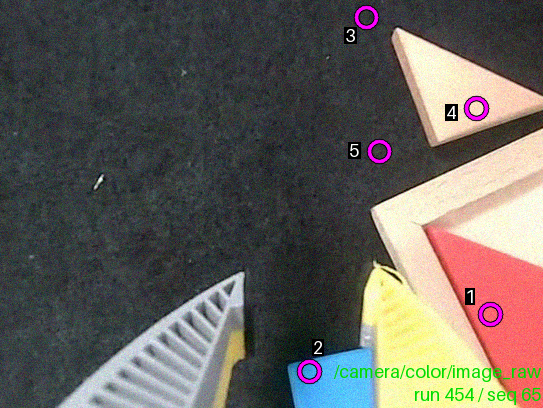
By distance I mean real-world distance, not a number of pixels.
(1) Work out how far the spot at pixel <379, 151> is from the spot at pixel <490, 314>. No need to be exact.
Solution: 5 centimetres
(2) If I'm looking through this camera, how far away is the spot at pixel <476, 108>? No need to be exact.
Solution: 15 centimetres
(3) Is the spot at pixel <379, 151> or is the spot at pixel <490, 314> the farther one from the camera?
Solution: The spot at pixel <379, 151>
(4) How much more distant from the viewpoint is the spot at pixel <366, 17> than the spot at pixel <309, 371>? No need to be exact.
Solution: 2 centimetres
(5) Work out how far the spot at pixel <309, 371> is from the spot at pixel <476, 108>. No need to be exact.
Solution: 9 centimetres
